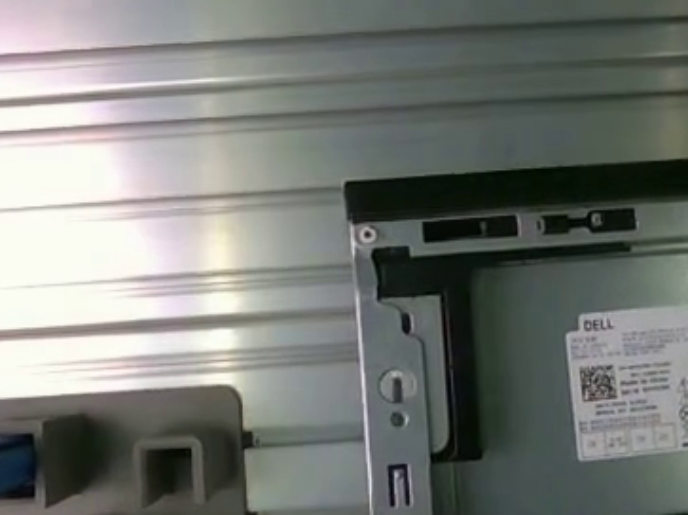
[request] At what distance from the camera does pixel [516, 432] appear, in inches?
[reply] 8
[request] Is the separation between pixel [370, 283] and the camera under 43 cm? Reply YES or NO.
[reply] YES.
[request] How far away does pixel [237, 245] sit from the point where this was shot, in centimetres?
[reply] 38
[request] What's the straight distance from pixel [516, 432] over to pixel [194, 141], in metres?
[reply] 0.24
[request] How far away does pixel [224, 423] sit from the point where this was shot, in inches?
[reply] 14
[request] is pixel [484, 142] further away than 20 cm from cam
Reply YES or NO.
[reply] YES.
